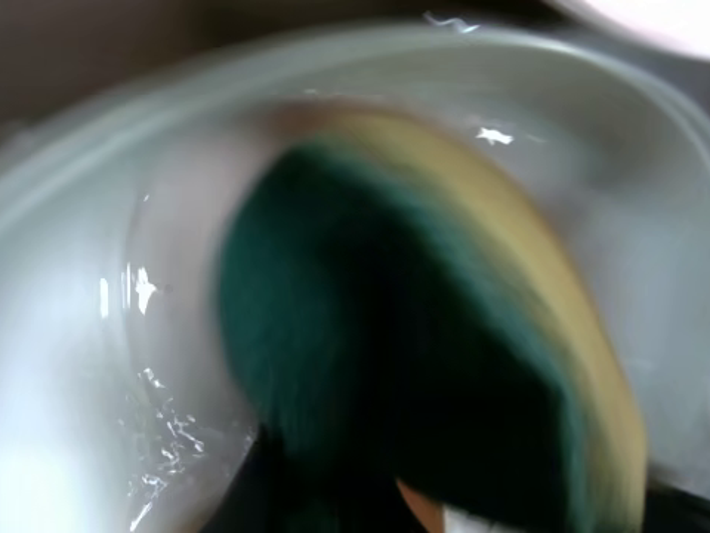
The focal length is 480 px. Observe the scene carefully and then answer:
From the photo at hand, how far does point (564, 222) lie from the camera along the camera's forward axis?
0.141 metres

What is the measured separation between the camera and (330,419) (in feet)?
0.265

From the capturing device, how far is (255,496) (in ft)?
0.202

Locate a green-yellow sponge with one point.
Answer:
(404, 296)

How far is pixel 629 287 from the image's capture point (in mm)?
158

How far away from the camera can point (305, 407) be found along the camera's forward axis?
81 millimetres
